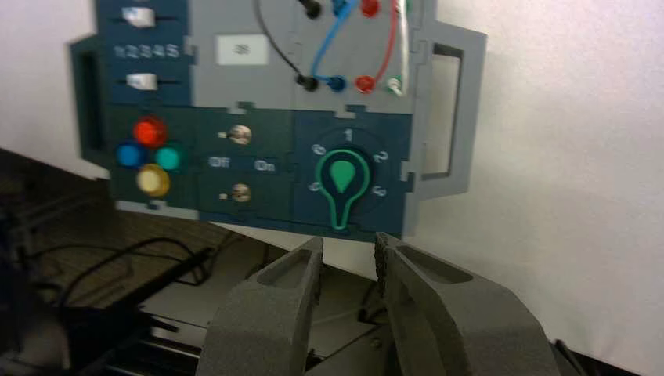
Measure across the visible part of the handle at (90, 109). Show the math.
Physical size ≈ 12.4 cm
Opposite edges: (83, 39), (96, 164)
Size in pixels = √((96 − 83)² + (164 − 39)²) = 126 px
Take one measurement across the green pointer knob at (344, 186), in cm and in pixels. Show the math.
Physical size ≈ 3.9 cm
Opposite edges: (323, 194), (369, 179)
Size in pixels = √((369 − 323)² + (194 − 179)²) = 48 px
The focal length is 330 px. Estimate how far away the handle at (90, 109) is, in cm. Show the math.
Depth = focal length × physical size / size in pixels = 330 × 12.4 / 126 = 32.5 cm
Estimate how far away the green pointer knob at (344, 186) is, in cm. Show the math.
Depth = focal length × physical size / size in pixels = 330 × 3.9 / 48 = 26.8 cm
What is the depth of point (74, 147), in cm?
46.8
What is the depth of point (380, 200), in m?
0.276
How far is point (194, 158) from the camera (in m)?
0.317
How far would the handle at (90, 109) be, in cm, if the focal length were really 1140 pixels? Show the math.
Depth = focal length × physical size / size in pixels = 1140 × 12.4 / 126 = 112.2 cm
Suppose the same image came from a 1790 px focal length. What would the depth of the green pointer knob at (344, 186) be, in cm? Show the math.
Depth = focal length × physical size / size in pixels = 1790 × 3.9 / 48 = 145.4 cm
